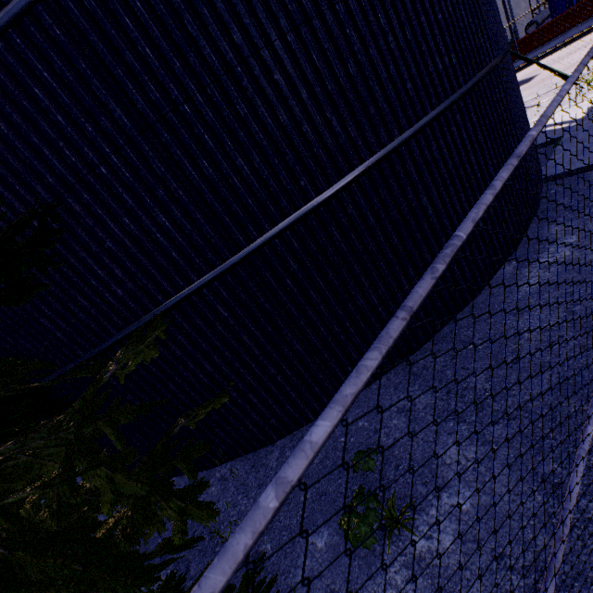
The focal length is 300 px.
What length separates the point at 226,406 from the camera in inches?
187

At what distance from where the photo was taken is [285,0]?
10.8 ft

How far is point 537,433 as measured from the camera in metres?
3.08

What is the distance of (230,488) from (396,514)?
2855 mm

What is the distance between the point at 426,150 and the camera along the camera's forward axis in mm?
4309

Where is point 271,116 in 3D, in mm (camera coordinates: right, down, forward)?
(-300, -2125, 3496)

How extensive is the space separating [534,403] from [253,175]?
4183 millimetres

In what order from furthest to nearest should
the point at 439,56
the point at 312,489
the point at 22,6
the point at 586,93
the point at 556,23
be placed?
the point at 556,23
the point at 586,93
the point at 439,56
the point at 312,489
the point at 22,6

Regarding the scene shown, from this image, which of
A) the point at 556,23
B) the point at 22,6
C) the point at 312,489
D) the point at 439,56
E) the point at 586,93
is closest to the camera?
the point at 22,6

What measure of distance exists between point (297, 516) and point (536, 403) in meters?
3.17

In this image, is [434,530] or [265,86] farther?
[265,86]

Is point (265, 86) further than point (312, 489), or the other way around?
point (312, 489)

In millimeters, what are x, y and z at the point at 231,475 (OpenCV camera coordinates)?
(-1115, 3061, 5062)

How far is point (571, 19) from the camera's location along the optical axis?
21016mm

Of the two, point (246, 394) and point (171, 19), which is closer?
point (171, 19)

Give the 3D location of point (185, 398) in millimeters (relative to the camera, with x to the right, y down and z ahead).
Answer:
(-1764, 1631, 4723)

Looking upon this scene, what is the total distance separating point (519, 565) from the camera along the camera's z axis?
243cm

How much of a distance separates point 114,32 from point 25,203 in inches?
82.8

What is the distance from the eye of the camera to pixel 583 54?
14.6 metres

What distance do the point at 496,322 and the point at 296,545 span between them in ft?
13.4

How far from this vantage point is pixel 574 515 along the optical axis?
8.13 feet

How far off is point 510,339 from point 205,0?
18.0 feet

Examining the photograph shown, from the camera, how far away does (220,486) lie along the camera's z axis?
499 centimetres
